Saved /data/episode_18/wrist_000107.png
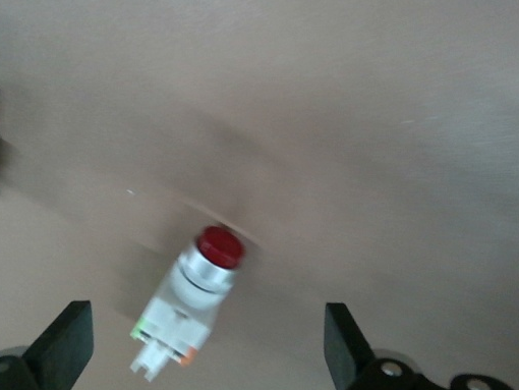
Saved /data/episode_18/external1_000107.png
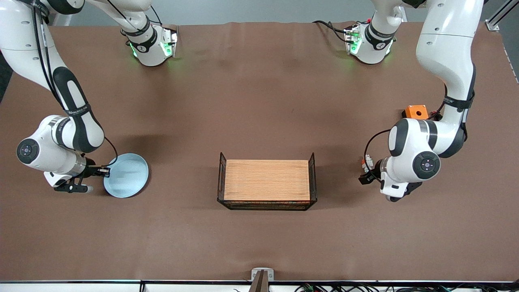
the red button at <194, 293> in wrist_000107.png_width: 32 millimeters
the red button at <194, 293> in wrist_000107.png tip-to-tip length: 86 millimeters
